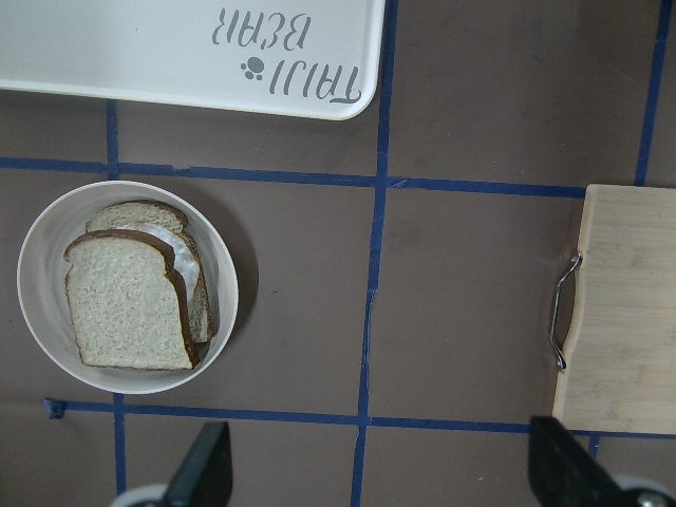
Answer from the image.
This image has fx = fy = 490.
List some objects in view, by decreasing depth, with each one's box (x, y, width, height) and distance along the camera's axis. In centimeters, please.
- wooden cutting board: [553, 185, 123, 248]; 46.3 cm
- white bowl: [17, 181, 222, 213]; 45.1 cm
- bread slice: [87, 201, 127, 142]; 43.4 cm
- white tray: [0, 0, 384, 119]; 42.5 cm
- bread slice: [64, 229, 135, 141]; 42.1 cm

